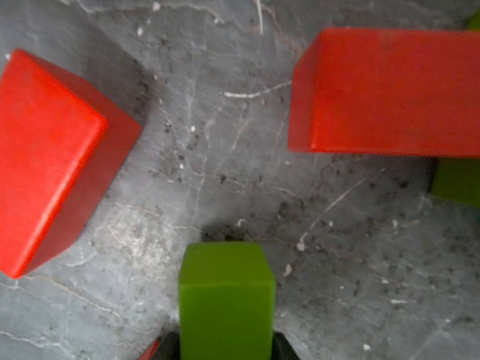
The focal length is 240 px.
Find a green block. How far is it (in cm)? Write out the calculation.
Position in the image: (227, 280)
Opposite edges: (180, 330), (272, 330)
Size in the image = 272 - 180 = 92 px
Physical size ≈ 2.9 cm
Depth = focal length × physical size / size in the image = 240 × 2.9 / 92 = 7.6 cm
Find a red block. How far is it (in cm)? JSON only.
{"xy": [54, 141], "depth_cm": 6.7}
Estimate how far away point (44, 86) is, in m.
0.06
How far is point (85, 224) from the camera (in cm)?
10.2
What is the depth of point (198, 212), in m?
0.10
